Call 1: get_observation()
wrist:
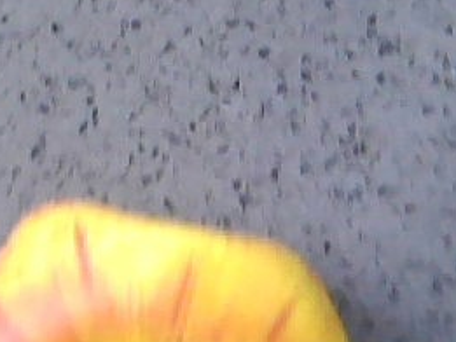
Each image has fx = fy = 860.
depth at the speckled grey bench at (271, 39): 20.3 centimeters.
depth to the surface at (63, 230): 13.0 centimeters.
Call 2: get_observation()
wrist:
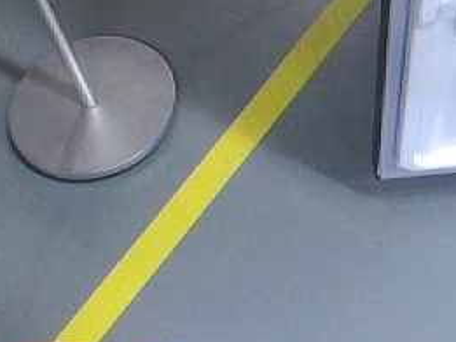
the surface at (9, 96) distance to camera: 151.6 centimeters.
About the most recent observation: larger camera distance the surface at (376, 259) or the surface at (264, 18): The surface at (264, 18).
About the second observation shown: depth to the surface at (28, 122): 145.8 centimeters.
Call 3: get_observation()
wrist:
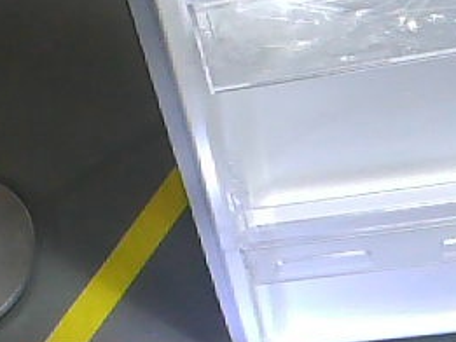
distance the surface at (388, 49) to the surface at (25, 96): 101.3 centimeters.
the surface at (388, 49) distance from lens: 49.1 centimeters.
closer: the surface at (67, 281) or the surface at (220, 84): The surface at (220, 84).
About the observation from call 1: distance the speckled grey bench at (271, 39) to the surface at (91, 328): 10.0 centimeters.
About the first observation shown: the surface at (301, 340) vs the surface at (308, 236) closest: The surface at (301, 340).
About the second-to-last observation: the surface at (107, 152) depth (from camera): 140.9 centimeters.
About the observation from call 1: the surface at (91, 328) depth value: 12.3 centimeters.
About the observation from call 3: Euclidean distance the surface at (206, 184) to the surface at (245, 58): 21.8 centimeters.
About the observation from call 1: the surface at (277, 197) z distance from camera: 19.5 centimeters.
